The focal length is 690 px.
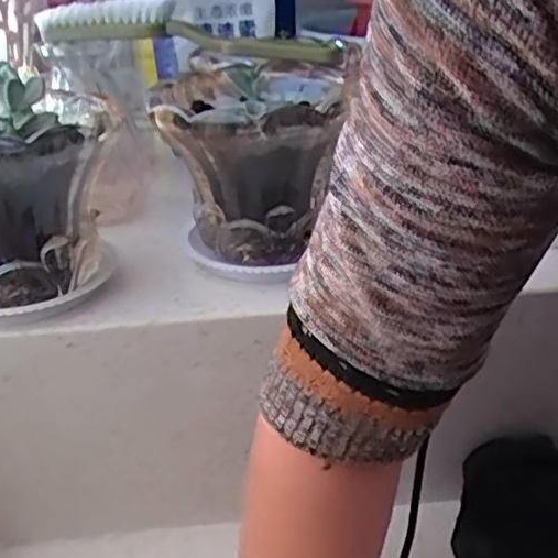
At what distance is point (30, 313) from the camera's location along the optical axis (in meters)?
0.439

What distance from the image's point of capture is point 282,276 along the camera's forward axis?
46.7 centimetres

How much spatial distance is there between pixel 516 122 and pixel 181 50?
53.9cm

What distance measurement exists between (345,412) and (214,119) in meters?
0.207

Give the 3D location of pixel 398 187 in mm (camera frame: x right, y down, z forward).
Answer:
(47, -36, 270)

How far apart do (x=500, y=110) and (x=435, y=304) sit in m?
0.089

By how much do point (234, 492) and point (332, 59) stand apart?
1.087ft

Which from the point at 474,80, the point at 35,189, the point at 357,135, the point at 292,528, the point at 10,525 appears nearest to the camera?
the point at 474,80

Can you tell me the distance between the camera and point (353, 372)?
319 millimetres

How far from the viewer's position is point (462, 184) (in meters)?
0.257

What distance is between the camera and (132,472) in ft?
1.678

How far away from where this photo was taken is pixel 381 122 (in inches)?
10.54

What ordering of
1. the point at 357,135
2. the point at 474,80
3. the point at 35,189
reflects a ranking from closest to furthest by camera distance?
the point at 474,80, the point at 357,135, the point at 35,189

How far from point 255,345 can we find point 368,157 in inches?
8.21

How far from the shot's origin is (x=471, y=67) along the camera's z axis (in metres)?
0.230

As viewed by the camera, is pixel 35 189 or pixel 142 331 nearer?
pixel 35 189

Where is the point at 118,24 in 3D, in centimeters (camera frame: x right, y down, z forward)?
(-12.5, -19.7, 52.7)

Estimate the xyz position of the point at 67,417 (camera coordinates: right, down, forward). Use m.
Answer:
(-0.148, 0.097, 0.481)

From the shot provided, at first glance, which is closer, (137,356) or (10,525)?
(137,356)

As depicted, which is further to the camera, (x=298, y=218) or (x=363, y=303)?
(x=298, y=218)

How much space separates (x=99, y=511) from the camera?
52.0 centimetres

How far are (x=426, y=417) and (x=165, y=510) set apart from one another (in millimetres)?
271

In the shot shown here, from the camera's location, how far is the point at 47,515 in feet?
1.689
